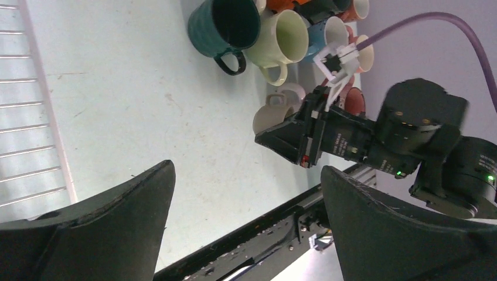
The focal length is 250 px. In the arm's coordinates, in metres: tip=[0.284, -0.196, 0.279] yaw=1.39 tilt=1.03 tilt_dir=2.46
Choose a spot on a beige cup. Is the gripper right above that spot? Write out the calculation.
Beige cup: pixel (271, 114)
Going straight down, the gripper lands at: (129, 149)
Gap right in the image ≈ 0.179 m
Gap up in the image ≈ 0.052 m
Image right, in the arm's axes = (cos(yaw), sin(yaw)) = (cos(1.39), sin(1.39)) = (0.180, 0.984)
Image up, in the arm's axes = (-sin(yaw), cos(yaw)) = (-0.984, 0.180)
Move = gap right · image right + gap up · image up = 0.179 · (0.180, 0.984) + 0.052 · (-0.984, 0.180) = (-0.019, 0.185) m
New position = tip + move = (0.284, -0.196) + (-0.019, 0.185) = (0.265, -0.011) m
Length of the move = √((-0.019)² + 0.185²) = 0.186 m
Lined up (within 0.02 m)? 0.186 ≥ 0.02, so no
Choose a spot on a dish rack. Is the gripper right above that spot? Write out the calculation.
Dish rack: pixel (37, 187)
Going straight down, the gripper lands at: (129, 149)
Gap right in the image ≈ -0.103 m
Gap up in the image ≈ -0.040 m
Image right, in the arm's axes = (cos(yaw), sin(yaw)) = (cos(1.39), sin(1.39)) = (0.180, 0.984)
Image up, in the arm's axes = (-sin(yaw), cos(yaw)) = (-0.984, 0.180)
Move = gap right · image right + gap up · image up = -0.103 · (0.180, 0.984) + (-0.040) · (-0.984, 0.180) = (0.021, -0.109) m
New position = tip + move = (0.284, -0.196) + (0.021, -0.109) = (0.305, -0.305) m
Length of the move = √(0.021² + (-0.109)²) = 0.111 m
Lined up (within 0.02 m)? 0.111 ≥ 0.02, so no
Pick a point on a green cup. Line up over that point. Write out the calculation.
Green cup: pixel (225, 20)
Going straight down, the gripper lands at: (129, 149)
Gap right in the image ≈ 0.144 m
Gap up in the image ≈ 0.212 m
Image right, in the arm's axes = (cos(yaw), sin(yaw)) = (cos(1.39), sin(1.39)) = (0.180, 0.984)
Image up, in the arm's axes = (-sin(yaw), cos(yaw)) = (-0.984, 0.180)
Move = gap right · image right + gap up · image up = 0.144 · (0.180, 0.984) + 0.212 · (-0.984, 0.180) = (-0.183, 0.180) m
New position = tip + move = (0.284, -0.196) + (-0.183, 0.180) = (0.101, -0.016) m
Length of the move = √((-0.183)² + 0.180²) = 0.257 m
Lined up to begin with (within 0.02 m)? 0.257 ≥ 0.02, so no
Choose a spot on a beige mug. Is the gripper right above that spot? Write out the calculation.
Beige mug: pixel (278, 50)
Going straight down, the gripper lands at: (129, 149)
Gap right in the image ≈ 0.210 m
Gap up in the image ≈ 0.160 m
Image right, in the arm's axes = (cos(yaw), sin(yaw)) = (cos(1.39), sin(1.39)) = (0.180, 0.984)
Image up, in the arm's axes = (-sin(yaw), cos(yaw)) = (-0.984, 0.180)
Move = gap right · image right + gap up · image up = 0.210 · (0.180, 0.984) + 0.160 · (-0.984, 0.180) = (-0.120, 0.235) m
New position = tip + move = (0.284, -0.196) + (-0.120, 0.235) = (0.164, 0.039) m
Length of the move = √((-0.120)² + 0.235²) = 0.264 m
Lined up (within 0.02 m)? 0.264 ≥ 0.02, so no
